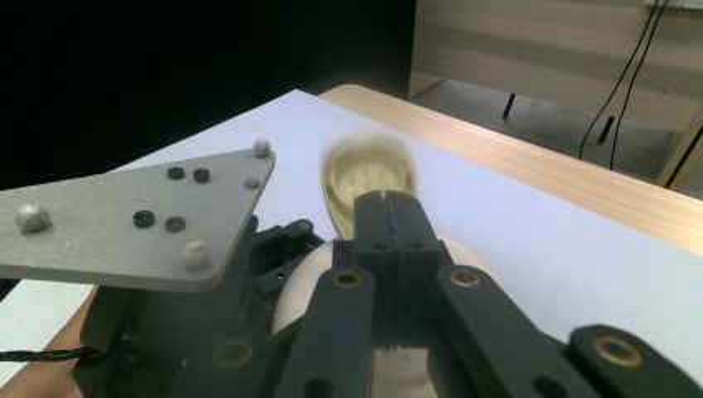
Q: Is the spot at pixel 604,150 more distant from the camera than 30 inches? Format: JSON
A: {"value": true}
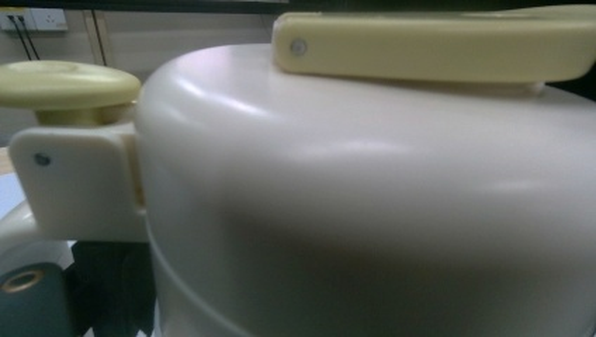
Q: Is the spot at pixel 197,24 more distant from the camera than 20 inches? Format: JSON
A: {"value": true}
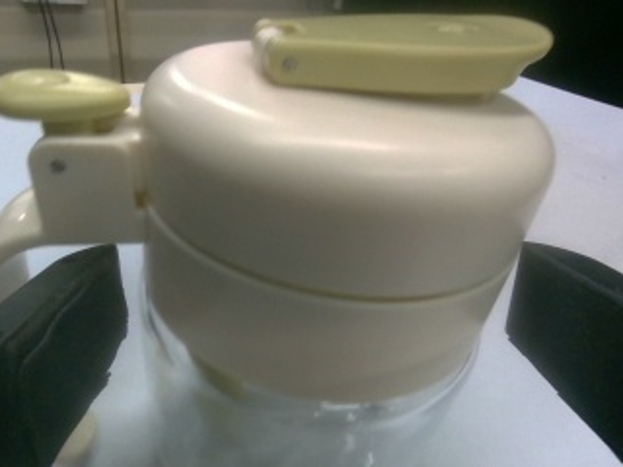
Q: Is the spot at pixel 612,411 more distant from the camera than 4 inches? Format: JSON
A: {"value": false}
